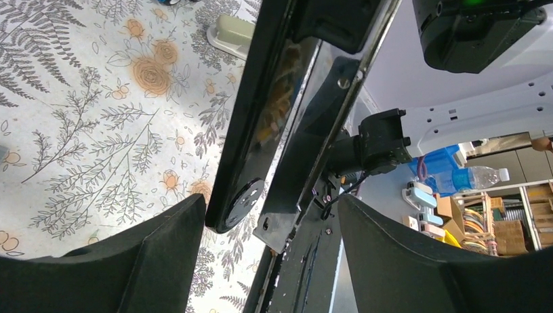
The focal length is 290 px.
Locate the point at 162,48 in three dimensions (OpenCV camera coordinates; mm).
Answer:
(-133, -127, 342)

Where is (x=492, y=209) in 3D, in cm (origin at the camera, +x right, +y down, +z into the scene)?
(262.3, 64.7, 348.9)

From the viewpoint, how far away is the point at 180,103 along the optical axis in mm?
341

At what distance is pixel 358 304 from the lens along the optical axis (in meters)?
0.116

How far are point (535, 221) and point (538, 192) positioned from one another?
0.431 m

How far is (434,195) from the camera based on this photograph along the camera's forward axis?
877mm

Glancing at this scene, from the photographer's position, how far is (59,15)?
0.268 m

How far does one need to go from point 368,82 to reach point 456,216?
273.3cm

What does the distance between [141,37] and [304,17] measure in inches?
11.60

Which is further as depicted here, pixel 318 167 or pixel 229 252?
pixel 229 252

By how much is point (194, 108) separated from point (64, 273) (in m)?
0.320

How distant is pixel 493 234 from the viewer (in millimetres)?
3004

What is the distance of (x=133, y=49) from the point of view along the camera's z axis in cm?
31.4

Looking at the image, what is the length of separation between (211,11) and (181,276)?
403 mm

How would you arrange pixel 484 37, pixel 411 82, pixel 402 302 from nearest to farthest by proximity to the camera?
pixel 402 302 → pixel 484 37 → pixel 411 82

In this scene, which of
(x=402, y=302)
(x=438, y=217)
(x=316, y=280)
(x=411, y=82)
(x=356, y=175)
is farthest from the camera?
(x=438, y=217)

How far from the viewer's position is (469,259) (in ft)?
0.204

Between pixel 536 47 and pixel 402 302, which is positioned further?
pixel 536 47

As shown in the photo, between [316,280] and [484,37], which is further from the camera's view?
[316,280]

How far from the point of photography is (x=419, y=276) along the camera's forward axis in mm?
68

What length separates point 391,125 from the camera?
17.25 inches

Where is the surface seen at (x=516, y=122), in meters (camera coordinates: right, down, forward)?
(0.292, -0.042, 0.351)

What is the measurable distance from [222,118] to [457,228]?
314.9cm
